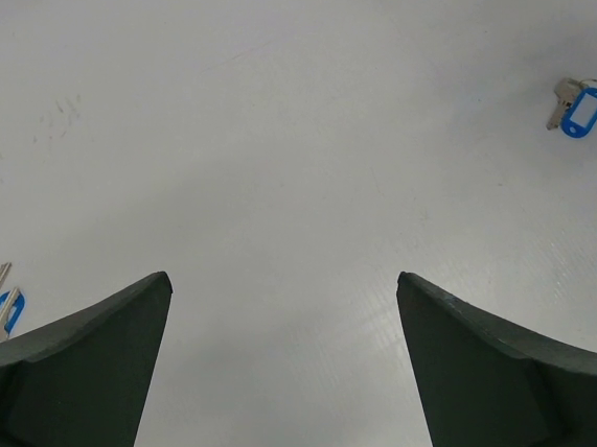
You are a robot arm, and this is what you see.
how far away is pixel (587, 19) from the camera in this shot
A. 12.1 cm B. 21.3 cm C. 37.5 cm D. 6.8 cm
C. 37.5 cm

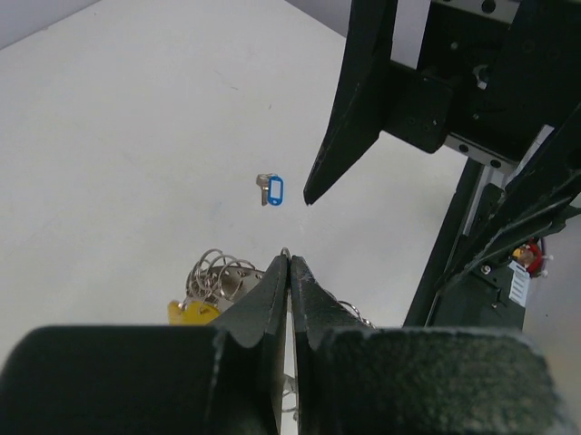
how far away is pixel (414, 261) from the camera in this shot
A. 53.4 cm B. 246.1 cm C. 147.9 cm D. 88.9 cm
A. 53.4 cm

